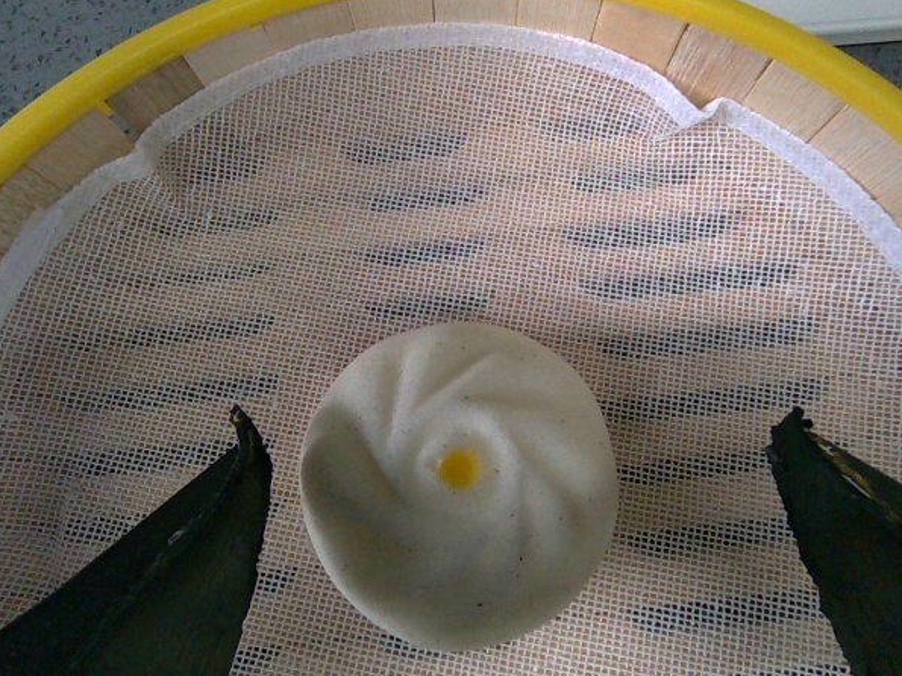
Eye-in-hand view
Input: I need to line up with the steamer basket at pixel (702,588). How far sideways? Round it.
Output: From here, 4 centimetres to the right.
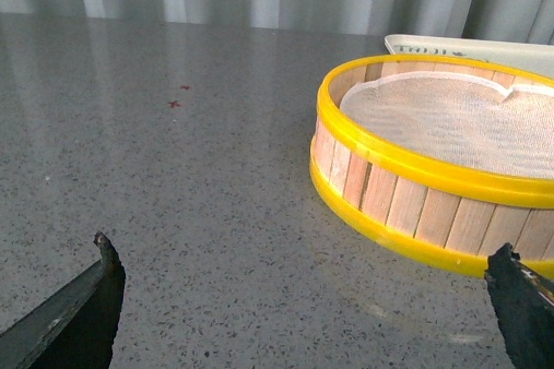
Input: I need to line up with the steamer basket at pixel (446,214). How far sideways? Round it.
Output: From here, 9 centimetres to the right.
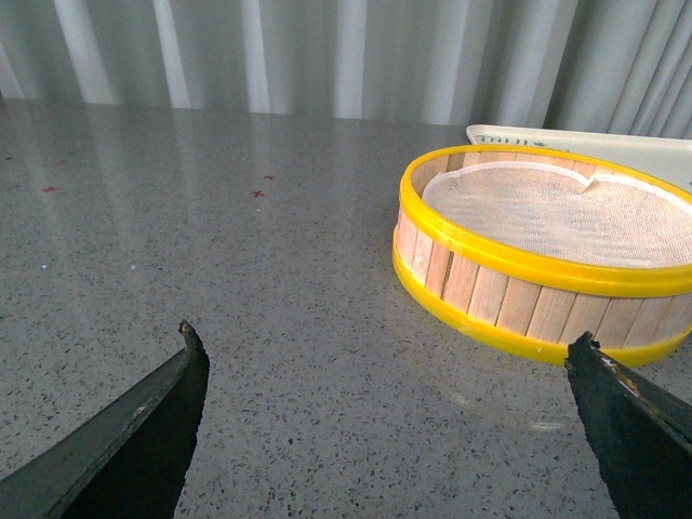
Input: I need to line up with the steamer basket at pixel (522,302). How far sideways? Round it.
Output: From here, 9 centimetres to the right.
